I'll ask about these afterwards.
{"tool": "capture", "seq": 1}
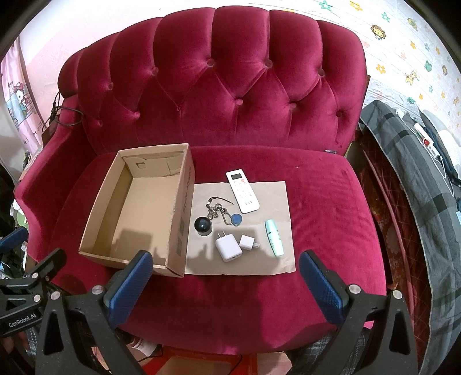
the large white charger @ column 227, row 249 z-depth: 37 cm
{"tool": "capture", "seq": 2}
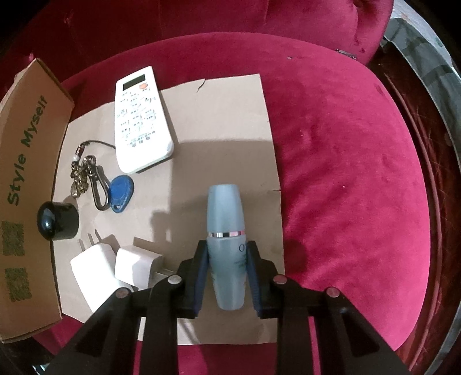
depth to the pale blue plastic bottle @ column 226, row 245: 11 cm
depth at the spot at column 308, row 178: 14 cm
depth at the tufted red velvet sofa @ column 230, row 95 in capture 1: 48 cm
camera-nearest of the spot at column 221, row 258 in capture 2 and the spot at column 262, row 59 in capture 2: the spot at column 221, row 258 in capture 2
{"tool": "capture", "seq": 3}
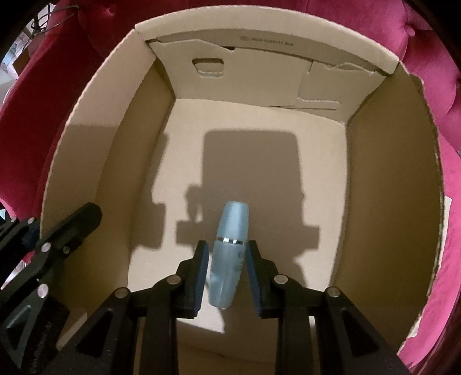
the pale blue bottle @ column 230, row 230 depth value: 13 cm
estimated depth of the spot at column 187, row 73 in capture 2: 16 cm
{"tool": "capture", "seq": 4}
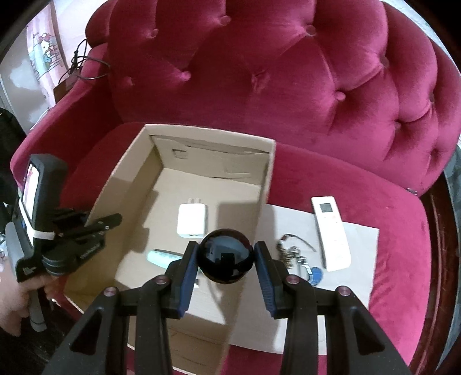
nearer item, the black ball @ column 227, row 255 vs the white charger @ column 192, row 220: the black ball
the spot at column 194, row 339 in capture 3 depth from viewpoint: 14 cm
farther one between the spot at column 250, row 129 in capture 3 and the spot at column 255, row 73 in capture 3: the spot at column 250, row 129 in capture 3
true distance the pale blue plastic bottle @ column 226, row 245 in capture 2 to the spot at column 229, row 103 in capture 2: 12 cm
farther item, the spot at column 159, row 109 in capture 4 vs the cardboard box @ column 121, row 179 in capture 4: the spot at column 159, row 109 in capture 4
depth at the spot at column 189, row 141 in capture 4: 27 cm
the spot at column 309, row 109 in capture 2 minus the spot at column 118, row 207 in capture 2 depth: 2 cm
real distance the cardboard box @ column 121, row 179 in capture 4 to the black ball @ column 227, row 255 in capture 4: 21 cm
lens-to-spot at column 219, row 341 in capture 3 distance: 14 cm
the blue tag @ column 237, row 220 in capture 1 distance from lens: 43 cm
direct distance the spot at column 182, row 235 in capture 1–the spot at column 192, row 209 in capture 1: 10 cm
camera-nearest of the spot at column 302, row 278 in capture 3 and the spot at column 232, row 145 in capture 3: the spot at column 302, row 278 in capture 3
